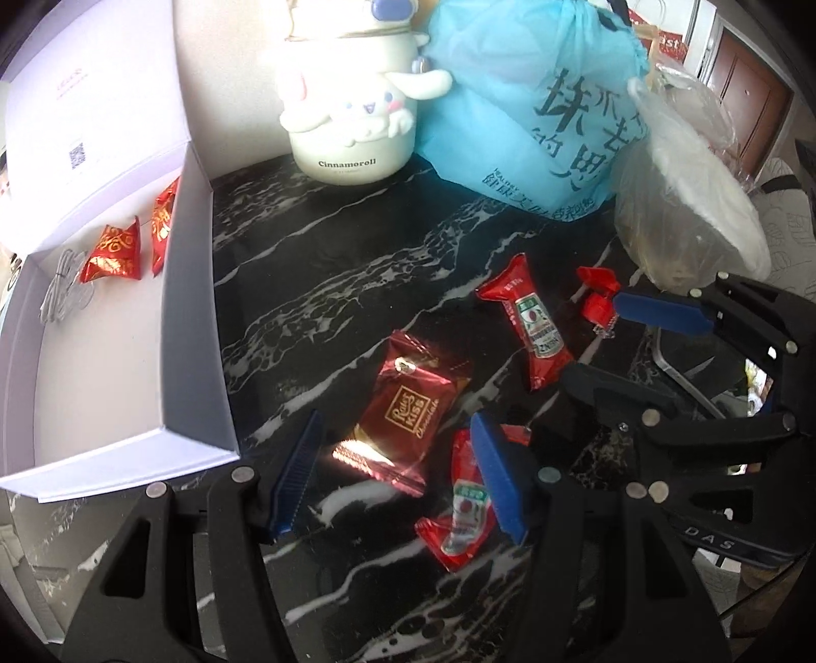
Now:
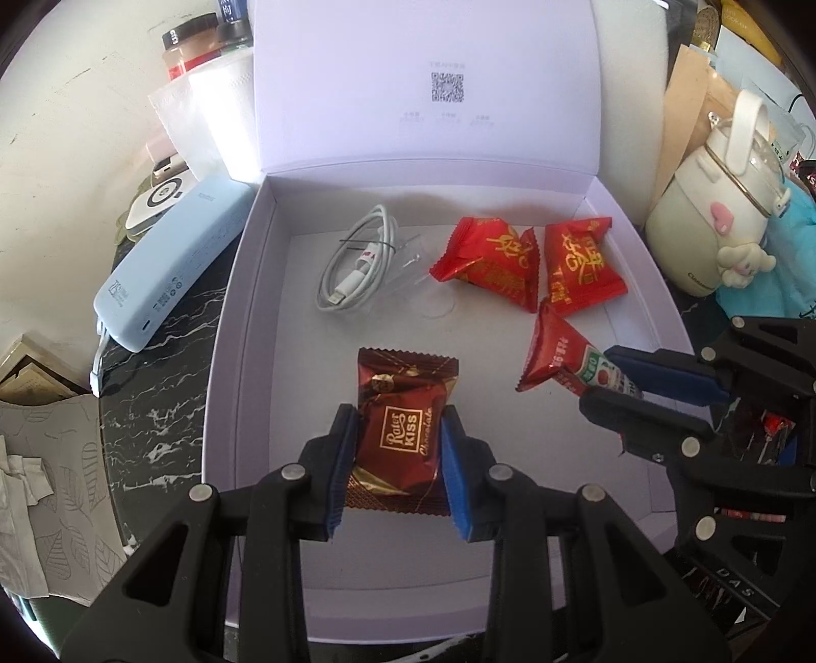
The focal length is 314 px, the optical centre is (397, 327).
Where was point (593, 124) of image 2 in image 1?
[173, 104]
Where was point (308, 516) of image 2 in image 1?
on the gripper
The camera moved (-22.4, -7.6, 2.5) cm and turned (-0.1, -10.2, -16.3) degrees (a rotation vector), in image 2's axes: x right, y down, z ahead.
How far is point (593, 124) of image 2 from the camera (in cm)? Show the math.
Match in image 1: (173, 104)
Lens distortion: too large to triangulate
Estimated depth ≈ 14.7 cm
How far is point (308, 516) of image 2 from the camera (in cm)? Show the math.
Match in image 1: it moves with the camera, so can't triangulate
Estimated depth ≈ 6.5 cm
